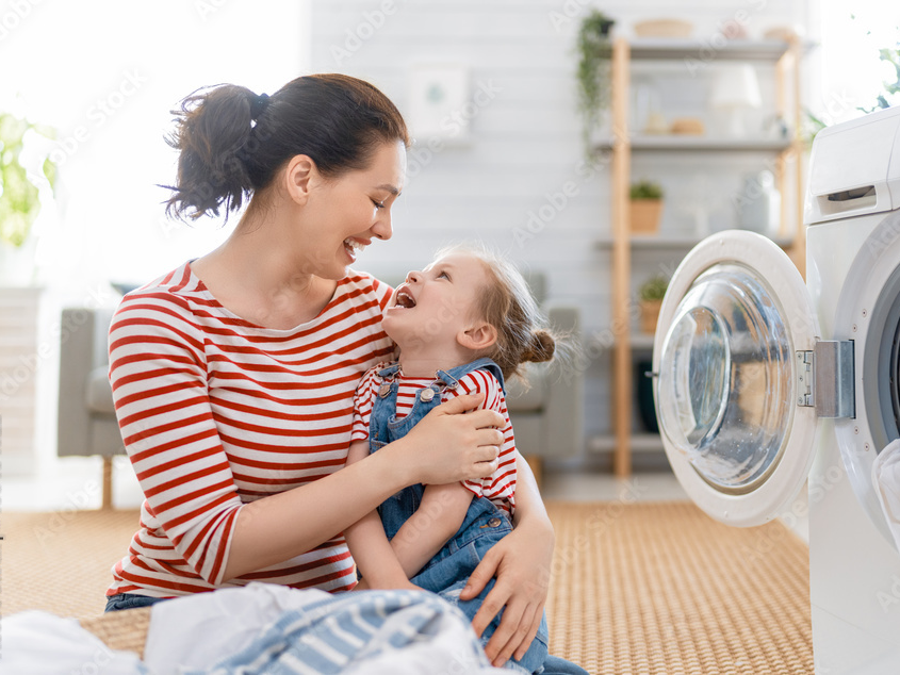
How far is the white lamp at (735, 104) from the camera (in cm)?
355.3
